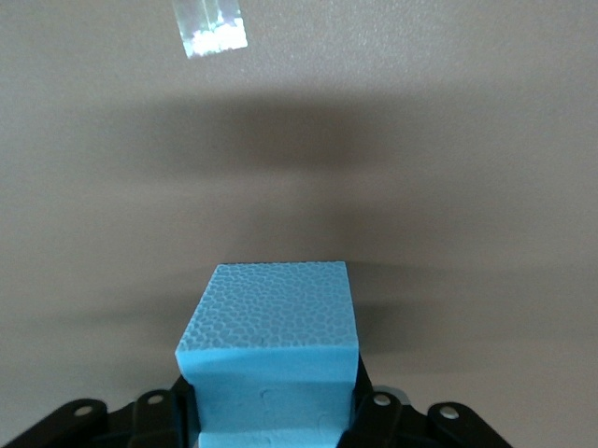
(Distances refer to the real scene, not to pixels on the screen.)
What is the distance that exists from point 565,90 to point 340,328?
0.121m

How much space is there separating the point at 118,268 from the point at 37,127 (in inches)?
2.65

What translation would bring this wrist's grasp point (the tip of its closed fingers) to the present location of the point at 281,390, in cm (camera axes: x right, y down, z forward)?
(0.3, -0.6, -4.0)

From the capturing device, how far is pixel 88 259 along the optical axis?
0.167 metres

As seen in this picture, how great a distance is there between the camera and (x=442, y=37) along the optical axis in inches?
5.01

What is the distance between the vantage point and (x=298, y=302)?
14.0cm

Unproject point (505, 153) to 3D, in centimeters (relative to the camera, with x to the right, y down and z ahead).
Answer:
(8.2, -3.0, 14.4)

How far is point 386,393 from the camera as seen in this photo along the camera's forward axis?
0.382ft

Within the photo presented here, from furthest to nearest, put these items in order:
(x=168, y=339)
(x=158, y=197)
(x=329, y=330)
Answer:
(x=168, y=339) > (x=158, y=197) > (x=329, y=330)

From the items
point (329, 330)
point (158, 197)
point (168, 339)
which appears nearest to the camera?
point (329, 330)

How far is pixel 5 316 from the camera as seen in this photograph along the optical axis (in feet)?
0.596

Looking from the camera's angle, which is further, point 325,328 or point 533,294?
point 533,294

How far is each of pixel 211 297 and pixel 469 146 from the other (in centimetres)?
11.9

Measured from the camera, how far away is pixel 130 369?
0.195 metres

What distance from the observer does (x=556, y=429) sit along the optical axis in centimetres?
20.7

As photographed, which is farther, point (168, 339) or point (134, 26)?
point (168, 339)

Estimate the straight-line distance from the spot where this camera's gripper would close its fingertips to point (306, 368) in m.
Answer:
0.048

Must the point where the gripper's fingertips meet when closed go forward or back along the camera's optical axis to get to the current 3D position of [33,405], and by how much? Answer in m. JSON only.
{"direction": "forward", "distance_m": 0.043}

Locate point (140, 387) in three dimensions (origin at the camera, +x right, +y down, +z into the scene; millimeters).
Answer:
(-91, 90, 203)

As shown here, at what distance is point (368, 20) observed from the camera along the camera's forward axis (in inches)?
4.93

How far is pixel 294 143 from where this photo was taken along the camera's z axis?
145 mm

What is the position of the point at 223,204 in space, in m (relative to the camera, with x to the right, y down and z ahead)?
(-0.033, -0.010, 0.155)

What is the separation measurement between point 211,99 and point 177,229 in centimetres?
5.8

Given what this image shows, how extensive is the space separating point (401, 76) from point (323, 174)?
0.047 meters

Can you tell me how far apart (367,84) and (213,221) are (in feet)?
0.277

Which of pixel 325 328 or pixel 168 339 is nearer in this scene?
pixel 325 328

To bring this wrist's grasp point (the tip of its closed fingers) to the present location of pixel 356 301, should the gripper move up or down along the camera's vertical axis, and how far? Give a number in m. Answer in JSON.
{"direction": "up", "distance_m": 0.027}
